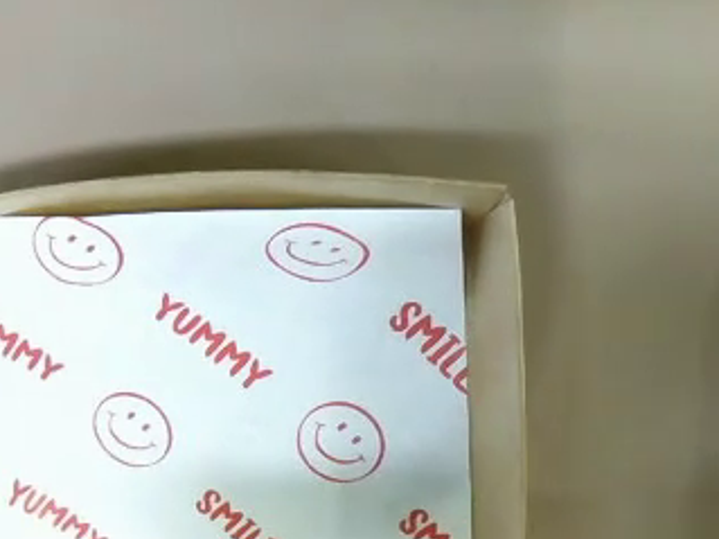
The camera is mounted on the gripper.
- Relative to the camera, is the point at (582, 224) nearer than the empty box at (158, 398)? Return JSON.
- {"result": true}
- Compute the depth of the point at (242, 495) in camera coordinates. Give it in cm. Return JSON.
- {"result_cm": 16.4}
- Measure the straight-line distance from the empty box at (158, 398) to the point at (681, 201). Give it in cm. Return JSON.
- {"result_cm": 10.7}
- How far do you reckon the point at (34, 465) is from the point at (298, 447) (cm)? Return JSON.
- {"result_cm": 6.2}
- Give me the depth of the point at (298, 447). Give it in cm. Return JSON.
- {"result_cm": 15.8}
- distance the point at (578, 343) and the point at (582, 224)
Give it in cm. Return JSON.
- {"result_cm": 2.2}
